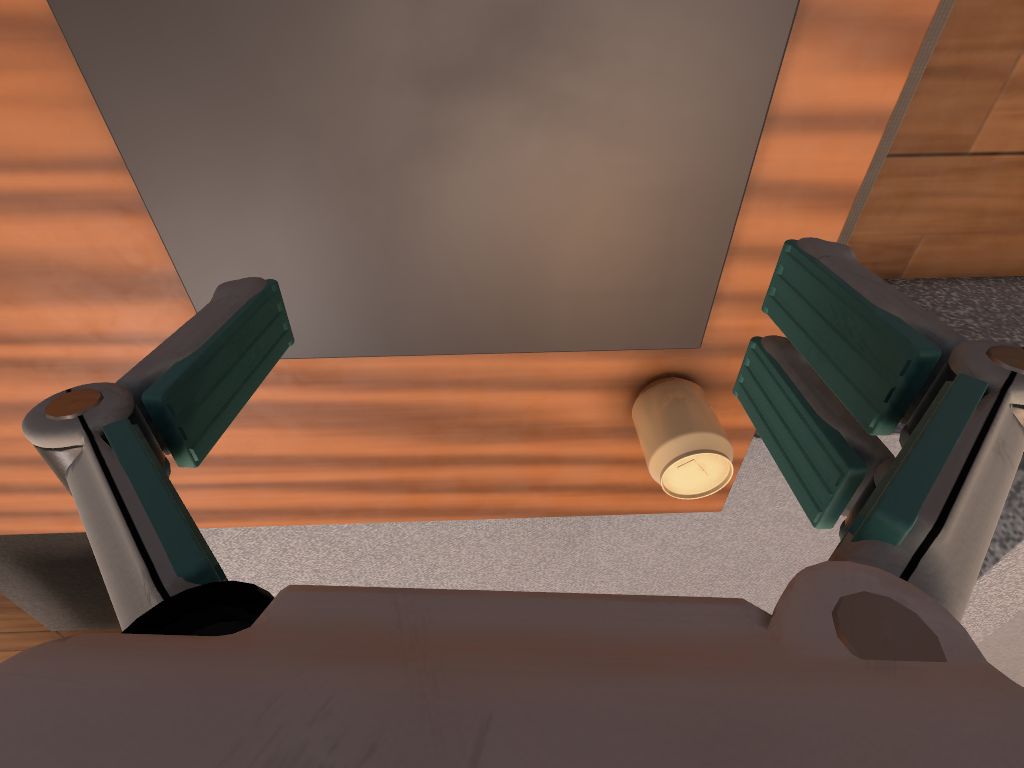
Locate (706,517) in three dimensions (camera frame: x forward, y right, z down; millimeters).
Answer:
(699, 272, 186)

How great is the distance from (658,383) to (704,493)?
9.6 centimetres

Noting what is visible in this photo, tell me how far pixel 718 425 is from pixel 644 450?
60 millimetres

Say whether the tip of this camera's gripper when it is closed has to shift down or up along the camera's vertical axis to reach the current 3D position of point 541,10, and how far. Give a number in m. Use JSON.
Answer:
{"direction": "up", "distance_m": 0.174}

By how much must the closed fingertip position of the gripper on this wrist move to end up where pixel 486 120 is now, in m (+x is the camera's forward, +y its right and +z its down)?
(0.159, -0.017, -0.134)

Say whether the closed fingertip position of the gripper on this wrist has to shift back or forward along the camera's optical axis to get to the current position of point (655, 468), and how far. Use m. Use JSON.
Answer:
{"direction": "forward", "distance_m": 0.260}

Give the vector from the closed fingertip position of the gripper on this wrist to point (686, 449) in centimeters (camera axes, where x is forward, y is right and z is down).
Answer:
(24.2, 12.7, 6.6)

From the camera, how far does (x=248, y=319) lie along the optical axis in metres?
0.11

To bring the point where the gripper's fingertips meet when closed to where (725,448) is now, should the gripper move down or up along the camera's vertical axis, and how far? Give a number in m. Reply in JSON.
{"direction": "down", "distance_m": 0.066}

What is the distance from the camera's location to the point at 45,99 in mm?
287

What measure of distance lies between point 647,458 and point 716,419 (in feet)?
0.20

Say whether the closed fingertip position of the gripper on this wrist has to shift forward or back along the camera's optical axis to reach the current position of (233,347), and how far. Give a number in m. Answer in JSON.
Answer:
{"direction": "back", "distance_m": 0.023}

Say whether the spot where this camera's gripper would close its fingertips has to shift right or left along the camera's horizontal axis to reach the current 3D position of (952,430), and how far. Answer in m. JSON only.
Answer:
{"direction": "right", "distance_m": 0.053}

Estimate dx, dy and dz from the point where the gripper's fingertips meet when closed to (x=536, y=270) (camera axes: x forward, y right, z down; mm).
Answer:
(220, 15, -62)

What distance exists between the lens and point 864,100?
0.30 m

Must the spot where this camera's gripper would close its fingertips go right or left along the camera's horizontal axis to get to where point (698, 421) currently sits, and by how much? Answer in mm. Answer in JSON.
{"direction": "right", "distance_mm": 141}

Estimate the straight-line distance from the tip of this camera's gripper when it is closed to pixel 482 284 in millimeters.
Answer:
233

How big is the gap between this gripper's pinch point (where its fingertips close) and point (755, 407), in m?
0.06

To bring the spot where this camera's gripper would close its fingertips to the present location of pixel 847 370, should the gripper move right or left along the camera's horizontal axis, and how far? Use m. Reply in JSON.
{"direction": "right", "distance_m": 0.061}

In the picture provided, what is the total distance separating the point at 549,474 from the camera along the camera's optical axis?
513mm
